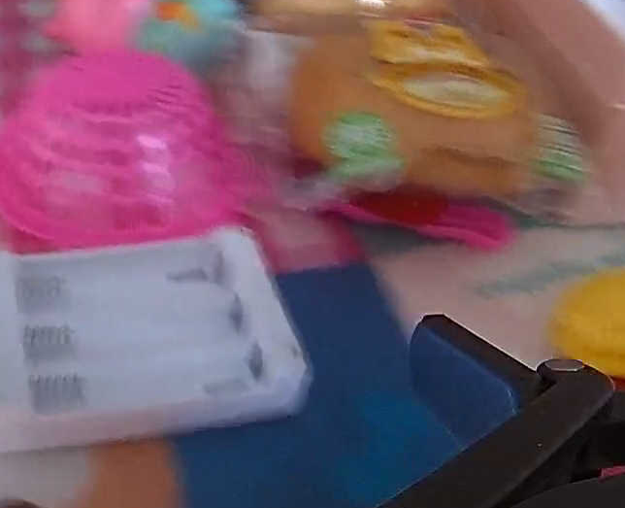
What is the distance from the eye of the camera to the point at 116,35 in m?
0.227

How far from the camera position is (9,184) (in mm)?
190

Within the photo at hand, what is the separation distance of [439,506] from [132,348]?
0.107 m

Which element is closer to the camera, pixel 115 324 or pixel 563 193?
pixel 115 324

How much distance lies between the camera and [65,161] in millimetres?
184

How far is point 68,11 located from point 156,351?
13.4cm

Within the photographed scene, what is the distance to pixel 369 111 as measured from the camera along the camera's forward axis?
0.609 feet

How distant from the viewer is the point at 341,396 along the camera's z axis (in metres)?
0.181

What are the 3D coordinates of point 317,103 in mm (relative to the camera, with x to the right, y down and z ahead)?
(2, -40, 190)

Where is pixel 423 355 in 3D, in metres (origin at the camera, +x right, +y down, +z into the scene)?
(0.021, 0.019, 0.137)

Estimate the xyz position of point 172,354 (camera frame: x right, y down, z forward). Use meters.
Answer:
(-0.032, 0.023, 0.165)

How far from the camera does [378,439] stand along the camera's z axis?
6.88 inches

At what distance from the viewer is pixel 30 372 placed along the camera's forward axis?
0.482ft

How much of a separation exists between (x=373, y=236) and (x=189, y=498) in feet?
0.335

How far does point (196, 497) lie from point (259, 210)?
95 millimetres

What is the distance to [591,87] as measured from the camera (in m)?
0.220

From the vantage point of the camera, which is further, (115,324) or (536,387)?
(115,324)

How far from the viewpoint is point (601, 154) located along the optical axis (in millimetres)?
222

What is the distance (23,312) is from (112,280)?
0.94 inches

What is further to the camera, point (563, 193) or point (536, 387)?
point (563, 193)

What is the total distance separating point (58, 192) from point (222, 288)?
0.053 m

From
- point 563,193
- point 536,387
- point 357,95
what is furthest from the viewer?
point 563,193

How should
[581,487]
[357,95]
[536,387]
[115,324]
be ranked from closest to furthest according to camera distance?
[581,487]
[536,387]
[115,324]
[357,95]
